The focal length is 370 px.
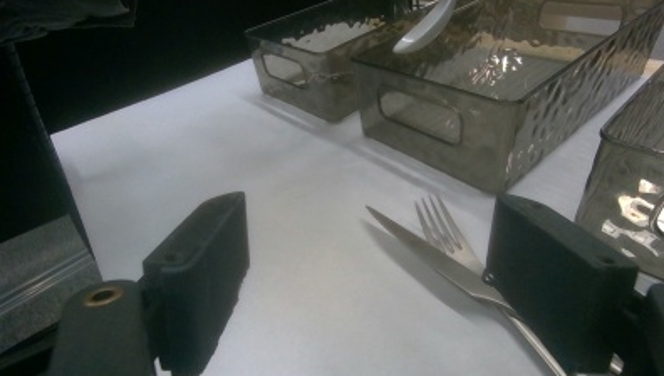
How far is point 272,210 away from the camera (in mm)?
293

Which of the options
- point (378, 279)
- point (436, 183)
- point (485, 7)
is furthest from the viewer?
point (485, 7)

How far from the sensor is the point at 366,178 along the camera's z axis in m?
0.306

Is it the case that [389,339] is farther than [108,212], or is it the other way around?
[108,212]

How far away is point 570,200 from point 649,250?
68 millimetres

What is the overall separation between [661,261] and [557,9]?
0.328 metres

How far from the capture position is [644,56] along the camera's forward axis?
0.343 m

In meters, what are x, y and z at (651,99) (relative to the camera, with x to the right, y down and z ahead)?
(0.207, -0.057, 0.233)

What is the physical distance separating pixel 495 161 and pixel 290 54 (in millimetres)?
231

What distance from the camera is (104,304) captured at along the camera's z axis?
0.060 metres

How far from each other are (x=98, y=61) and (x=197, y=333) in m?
1.132

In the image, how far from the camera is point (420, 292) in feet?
0.706

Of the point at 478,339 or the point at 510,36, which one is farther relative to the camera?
the point at 510,36

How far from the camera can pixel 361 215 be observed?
10.75 inches

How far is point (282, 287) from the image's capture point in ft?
0.765

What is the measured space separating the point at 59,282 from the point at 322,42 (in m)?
1.229

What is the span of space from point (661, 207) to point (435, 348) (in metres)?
0.130

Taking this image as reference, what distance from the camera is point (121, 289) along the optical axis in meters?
0.064

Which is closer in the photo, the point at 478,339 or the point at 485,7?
the point at 478,339

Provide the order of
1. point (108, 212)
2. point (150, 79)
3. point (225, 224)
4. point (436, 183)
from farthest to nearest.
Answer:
point (150, 79), point (108, 212), point (436, 183), point (225, 224)

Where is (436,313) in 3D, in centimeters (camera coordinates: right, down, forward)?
(5.9, 7.0, 20.4)

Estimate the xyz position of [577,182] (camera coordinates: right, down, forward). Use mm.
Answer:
(180, -4, 264)

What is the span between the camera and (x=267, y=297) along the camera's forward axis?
22.9cm
